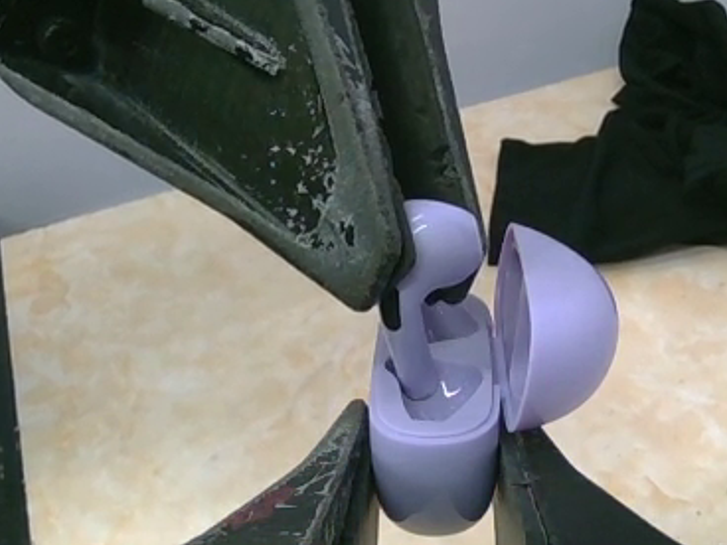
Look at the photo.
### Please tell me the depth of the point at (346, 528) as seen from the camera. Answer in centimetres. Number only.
9.6

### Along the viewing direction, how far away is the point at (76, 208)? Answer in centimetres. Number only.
75.7

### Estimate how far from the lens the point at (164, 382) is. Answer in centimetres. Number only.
50.9

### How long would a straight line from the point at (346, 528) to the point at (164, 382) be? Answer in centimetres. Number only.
43.3

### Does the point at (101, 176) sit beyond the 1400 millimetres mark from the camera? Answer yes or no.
No.

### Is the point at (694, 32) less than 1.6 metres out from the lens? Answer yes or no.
Yes.

